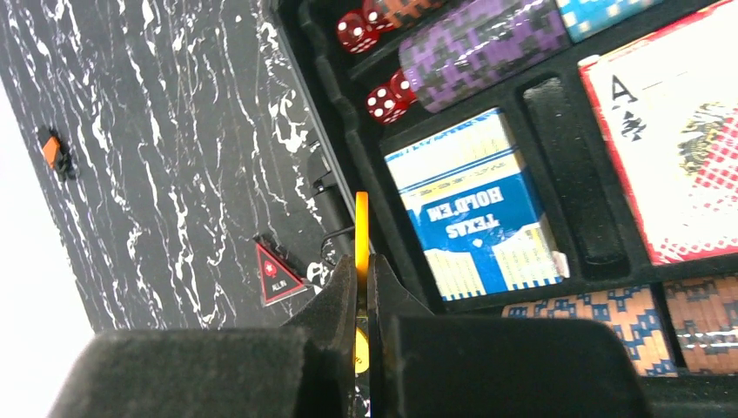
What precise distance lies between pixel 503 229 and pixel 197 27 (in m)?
0.294

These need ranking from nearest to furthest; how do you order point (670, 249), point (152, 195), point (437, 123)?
point (670, 249), point (437, 123), point (152, 195)

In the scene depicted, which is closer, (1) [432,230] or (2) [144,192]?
(1) [432,230]

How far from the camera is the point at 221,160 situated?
0.343 meters

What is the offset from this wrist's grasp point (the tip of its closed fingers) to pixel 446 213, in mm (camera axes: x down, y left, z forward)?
(-19, -43, 53)

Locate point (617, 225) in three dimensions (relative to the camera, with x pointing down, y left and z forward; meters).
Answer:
(0.006, -0.115, 0.173)

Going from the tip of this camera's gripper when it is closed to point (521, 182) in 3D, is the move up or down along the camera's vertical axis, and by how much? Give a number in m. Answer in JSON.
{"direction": "up", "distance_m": 0.033}

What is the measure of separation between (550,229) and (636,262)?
1.51 inches

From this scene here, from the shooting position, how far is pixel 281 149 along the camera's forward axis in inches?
11.78

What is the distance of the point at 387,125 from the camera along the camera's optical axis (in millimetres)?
218

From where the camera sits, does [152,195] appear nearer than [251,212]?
No

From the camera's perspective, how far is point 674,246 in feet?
0.502

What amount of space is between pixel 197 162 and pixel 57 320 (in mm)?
537

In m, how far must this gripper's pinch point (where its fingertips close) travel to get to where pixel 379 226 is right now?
0.067

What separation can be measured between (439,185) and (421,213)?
0.79 inches

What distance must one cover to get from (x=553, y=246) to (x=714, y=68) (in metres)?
0.091

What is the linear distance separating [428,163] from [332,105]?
6.4 centimetres

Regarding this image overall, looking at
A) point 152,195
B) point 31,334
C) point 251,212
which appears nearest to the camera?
point 251,212

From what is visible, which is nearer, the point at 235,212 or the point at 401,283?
the point at 401,283

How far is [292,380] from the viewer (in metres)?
0.032

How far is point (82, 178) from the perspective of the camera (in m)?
0.516

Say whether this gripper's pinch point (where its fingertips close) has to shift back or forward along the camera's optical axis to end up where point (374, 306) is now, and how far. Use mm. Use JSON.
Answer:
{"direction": "back", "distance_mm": 57}

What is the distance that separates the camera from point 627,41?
0.145m

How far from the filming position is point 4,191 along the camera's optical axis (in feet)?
1.928

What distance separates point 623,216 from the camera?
16.9 centimetres

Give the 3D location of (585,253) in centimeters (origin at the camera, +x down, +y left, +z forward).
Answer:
(2.1, -11.1, 19.3)

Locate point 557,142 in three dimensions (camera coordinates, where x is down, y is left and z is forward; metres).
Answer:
(-0.035, -0.093, 0.186)
